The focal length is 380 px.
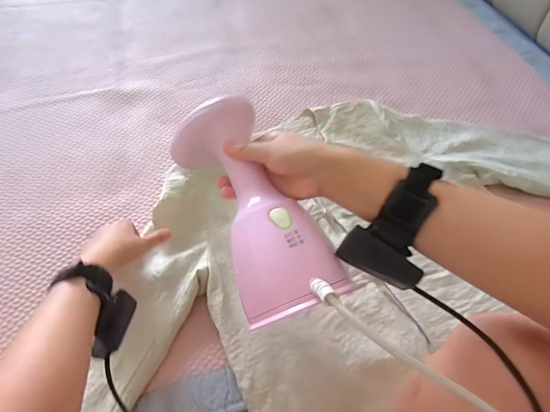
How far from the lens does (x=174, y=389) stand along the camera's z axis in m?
0.443

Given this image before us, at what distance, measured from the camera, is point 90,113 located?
70.8cm

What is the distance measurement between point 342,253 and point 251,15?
2.610 feet

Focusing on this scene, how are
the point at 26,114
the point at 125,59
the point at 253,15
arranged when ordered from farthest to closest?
the point at 253,15 → the point at 125,59 → the point at 26,114

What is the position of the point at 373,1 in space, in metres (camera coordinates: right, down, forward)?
(0.238, -0.498, 0.932)

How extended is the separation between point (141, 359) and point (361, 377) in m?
0.266

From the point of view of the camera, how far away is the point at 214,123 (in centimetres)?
39.3

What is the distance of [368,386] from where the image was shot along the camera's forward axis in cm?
45.9

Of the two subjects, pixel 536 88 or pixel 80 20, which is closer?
pixel 536 88

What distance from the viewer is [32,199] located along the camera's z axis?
1.941 ft

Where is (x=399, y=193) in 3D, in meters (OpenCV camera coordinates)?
(0.100, -0.010, 0.310)

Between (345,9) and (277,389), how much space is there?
86.1 centimetres

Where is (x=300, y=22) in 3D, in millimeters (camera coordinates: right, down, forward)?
(59, -439, 904)

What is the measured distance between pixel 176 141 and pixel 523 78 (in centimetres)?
70.5

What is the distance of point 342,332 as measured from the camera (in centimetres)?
48.5

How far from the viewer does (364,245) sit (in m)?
0.328

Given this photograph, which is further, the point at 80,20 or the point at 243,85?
the point at 80,20

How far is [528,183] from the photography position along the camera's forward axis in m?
0.607

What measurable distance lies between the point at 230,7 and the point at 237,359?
849 mm

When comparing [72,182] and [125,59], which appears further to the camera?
[125,59]

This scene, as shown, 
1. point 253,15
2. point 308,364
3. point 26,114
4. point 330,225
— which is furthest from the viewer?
point 253,15

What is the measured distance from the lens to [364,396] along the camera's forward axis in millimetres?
456

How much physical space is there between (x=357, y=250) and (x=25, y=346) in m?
0.265
